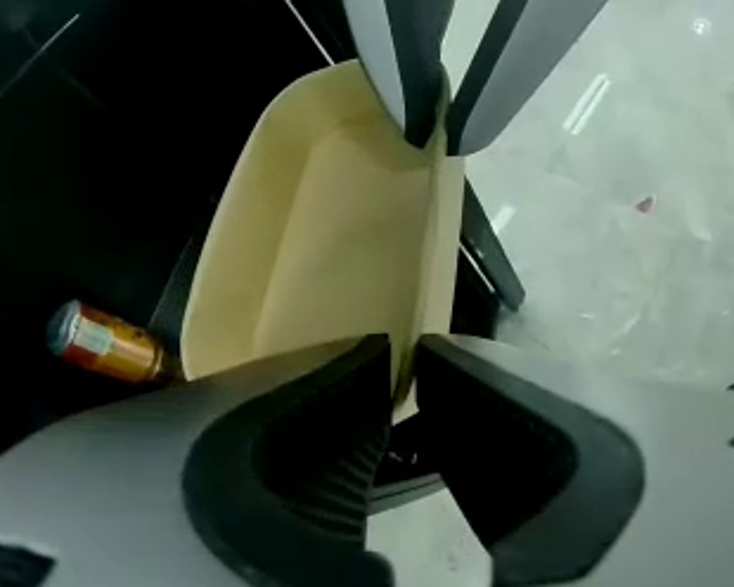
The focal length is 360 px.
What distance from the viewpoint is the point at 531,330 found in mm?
828

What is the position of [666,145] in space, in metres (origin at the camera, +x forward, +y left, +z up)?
(0.747, -0.843, 0.350)

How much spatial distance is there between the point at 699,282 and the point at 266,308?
0.916 meters

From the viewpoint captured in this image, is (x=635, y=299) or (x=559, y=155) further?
(x=559, y=155)

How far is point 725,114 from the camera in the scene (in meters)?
0.656

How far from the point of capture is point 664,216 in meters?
0.719

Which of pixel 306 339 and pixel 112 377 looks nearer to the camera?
pixel 306 339

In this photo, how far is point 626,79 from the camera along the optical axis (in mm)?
849

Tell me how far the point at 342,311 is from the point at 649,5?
5.585ft

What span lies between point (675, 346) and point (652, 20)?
1209mm

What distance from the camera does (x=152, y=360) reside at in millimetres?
404

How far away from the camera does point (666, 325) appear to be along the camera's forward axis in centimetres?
66.8

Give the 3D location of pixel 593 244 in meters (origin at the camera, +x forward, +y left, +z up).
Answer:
(0.802, -0.563, 0.091)

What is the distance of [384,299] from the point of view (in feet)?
0.536

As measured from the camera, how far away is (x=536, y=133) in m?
0.965

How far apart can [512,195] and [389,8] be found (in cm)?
97.7

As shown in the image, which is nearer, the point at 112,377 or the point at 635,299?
the point at 112,377

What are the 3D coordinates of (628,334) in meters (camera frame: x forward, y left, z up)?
(0.710, -0.568, -0.128)

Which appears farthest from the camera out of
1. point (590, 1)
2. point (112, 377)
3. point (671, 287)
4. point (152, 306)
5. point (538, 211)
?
point (538, 211)

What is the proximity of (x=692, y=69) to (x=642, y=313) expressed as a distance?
0.849 meters

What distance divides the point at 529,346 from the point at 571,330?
10.5 cm

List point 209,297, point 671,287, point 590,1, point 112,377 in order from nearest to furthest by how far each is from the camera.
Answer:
point 590,1 → point 209,297 → point 112,377 → point 671,287

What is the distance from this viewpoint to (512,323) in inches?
33.68
